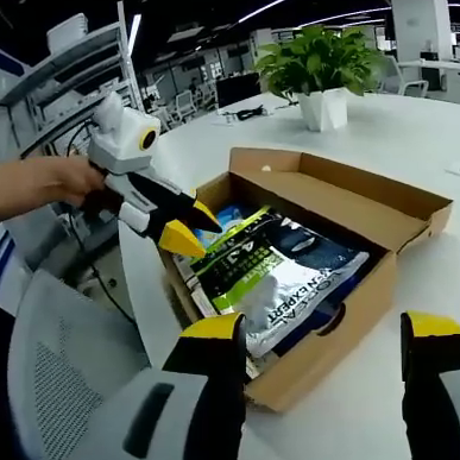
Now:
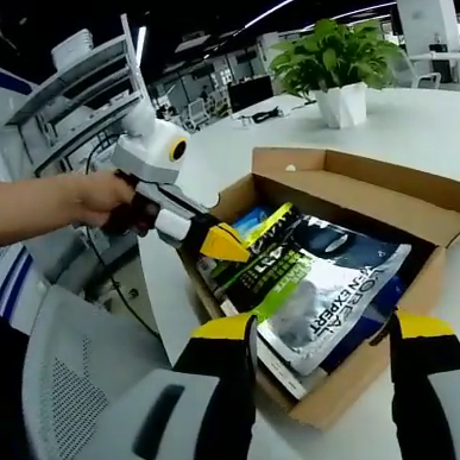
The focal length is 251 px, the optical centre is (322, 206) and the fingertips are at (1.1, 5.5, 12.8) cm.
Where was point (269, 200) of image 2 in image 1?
[246, 199]
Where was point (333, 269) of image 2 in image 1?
[296, 267]
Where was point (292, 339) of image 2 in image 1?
[251, 325]
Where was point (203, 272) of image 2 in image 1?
[179, 263]
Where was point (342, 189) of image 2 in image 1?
[311, 192]
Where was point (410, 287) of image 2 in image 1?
[357, 287]
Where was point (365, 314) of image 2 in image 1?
[318, 309]
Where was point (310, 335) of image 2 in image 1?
[267, 324]
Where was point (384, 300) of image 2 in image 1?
[336, 297]
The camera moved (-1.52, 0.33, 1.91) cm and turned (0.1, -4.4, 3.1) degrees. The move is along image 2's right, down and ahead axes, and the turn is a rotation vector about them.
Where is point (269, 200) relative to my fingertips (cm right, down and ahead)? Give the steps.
Same point in image 1: (246, 199)
Lens distortion: small
With the camera's turn undone = (246, 199) rotated by (-0.1, 4.4, -3.1) degrees = (266, 203)
Parallax in x = 266 - 269 = -3 px, too small to triangulate
Estimated depth ≈ 36.4 cm
Right of the camera = (x - centre x) * depth / focal length = (269 - 322) * 36.4 / 251 = -7.7 cm
Down from the camera = (y - centre y) * depth / focal length = (200 - 206) * 36.4 / 251 = -0.9 cm
From the fingertips = (right, down, depth) - fingertips = (-7.7, -0.9, 36.4) - (1.1, 5.5, 12.8) = (-8.8, -6.4, 23.6) cm
Would closing now pinch that exact spot? no
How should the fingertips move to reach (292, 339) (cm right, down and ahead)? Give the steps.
Same point in image 1: (251, 325)
Lens distortion: too large to triangulate
Estimated depth ≈ 15.0 cm
Right of the camera ≈ -2.0 cm
Down from the camera ≈ 8.9 cm
From the fingertips = (right, down, depth) - fingertips = (-2.0, 8.9, 15.0) - (1.1, 5.5, 12.8) = (-3.1, 3.4, 2.2) cm
Would closing now pinch that exact spot? no
